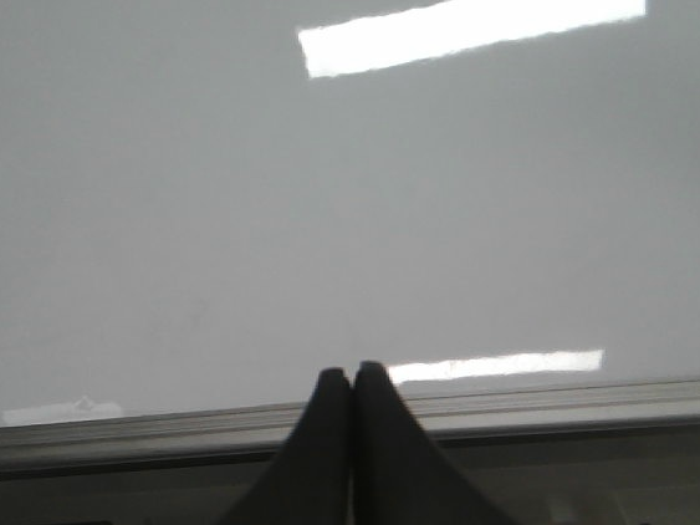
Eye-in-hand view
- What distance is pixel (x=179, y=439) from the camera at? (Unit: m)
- Approx. 0.304 m.
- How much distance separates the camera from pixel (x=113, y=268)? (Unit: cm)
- Approx. 32.9 cm.
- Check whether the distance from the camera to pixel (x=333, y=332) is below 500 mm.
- Yes.
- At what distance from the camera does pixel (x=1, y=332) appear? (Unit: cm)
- Approx. 33.4 cm.
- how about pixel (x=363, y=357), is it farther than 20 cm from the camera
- Yes.
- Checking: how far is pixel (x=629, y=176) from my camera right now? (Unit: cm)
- Approx. 29.4 cm.
